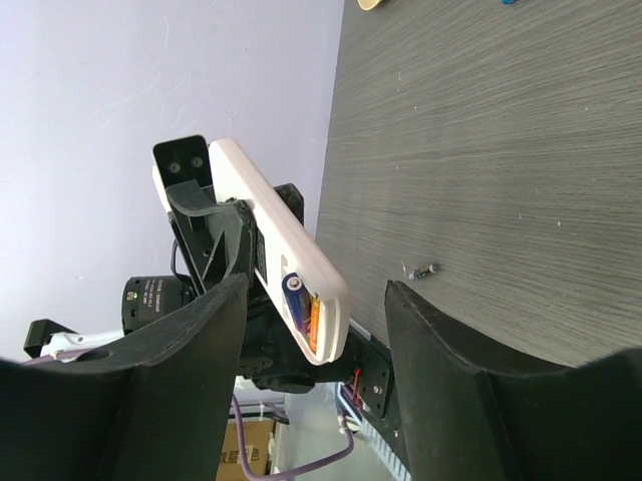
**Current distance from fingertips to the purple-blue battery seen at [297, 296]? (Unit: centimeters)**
Roughly 1.5 centimeters.

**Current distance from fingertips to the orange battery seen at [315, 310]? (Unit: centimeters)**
Roughly 1.5 centimeters.

